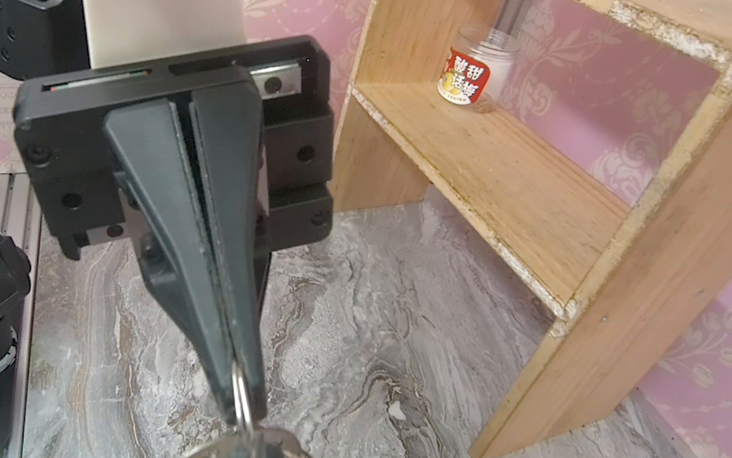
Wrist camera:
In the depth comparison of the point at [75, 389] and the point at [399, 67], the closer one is the point at [75, 389].
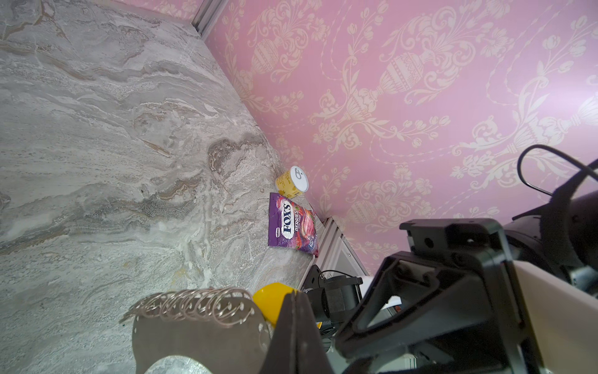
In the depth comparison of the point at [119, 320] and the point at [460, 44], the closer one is the point at [119, 320].
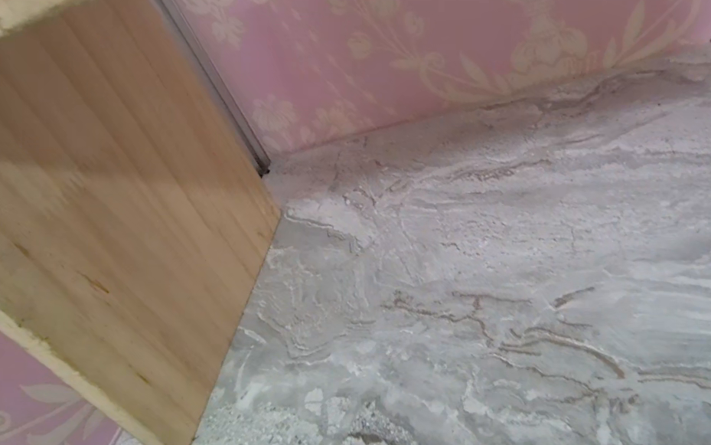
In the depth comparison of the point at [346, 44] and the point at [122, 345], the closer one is the point at [122, 345].
